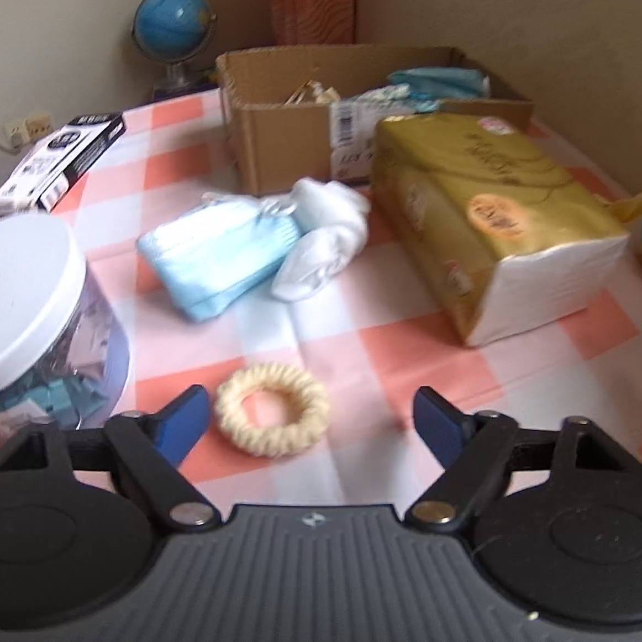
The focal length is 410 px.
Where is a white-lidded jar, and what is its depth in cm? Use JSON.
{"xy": [15, 336], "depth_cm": 11.5}
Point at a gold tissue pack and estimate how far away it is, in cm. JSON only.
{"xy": [515, 249], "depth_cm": 15.2}
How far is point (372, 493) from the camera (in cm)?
14.5
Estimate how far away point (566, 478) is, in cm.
6.2
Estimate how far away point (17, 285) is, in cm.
13.0
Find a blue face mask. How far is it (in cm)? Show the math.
Pixel: (208, 256)
Endpoints: (201, 206), (253, 286)
Span in pixels = √((253 - 201)² + (286 - 206)²) = 95 px
Actual span ≈ 4.8 cm
Depth = focal length · actual span / span in pixels = 410 · 4.8 / 95 = 20.7 cm
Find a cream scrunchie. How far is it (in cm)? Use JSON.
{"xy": [273, 441], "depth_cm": 15.0}
